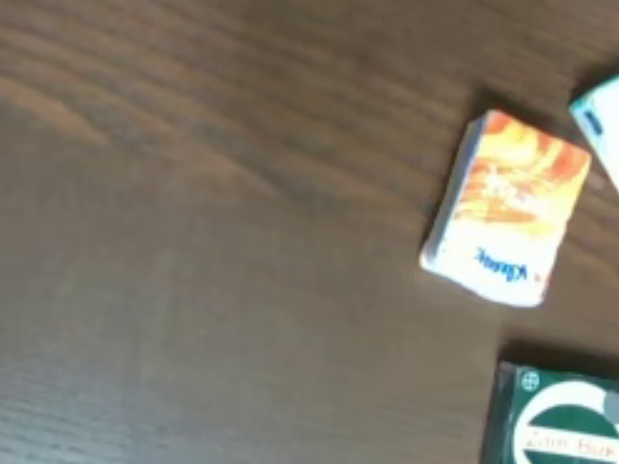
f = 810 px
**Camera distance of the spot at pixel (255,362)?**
The depth is 35.3 centimeters.

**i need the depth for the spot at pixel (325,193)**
I'd estimate 36.4 centimeters.

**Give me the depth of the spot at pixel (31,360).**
It's about 34.3 centimeters away.

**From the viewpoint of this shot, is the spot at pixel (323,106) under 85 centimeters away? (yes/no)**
Yes

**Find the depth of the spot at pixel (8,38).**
It's roughly 35.4 centimeters from the lens.

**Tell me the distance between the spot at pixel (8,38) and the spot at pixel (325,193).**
Roughly 14.6 centimeters in a straight line.

